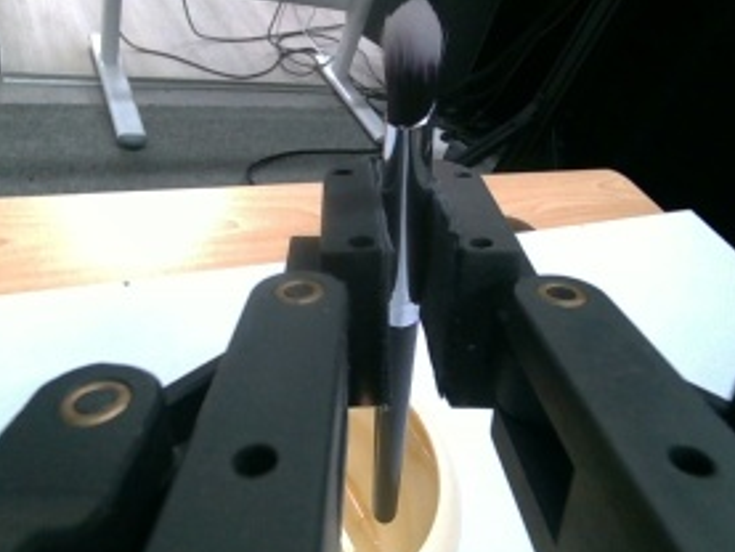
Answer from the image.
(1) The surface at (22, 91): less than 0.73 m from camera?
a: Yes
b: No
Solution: b
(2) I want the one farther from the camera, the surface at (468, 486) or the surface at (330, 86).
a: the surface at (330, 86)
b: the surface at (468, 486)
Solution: a
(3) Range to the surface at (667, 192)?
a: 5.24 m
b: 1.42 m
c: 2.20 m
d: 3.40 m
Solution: b
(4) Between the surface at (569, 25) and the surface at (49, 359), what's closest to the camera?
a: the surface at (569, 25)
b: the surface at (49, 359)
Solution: b
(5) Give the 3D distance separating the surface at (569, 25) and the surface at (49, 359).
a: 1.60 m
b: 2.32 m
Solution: a
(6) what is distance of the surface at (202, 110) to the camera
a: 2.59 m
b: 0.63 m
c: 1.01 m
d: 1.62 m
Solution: d
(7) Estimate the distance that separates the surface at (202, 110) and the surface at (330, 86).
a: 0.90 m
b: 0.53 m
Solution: b
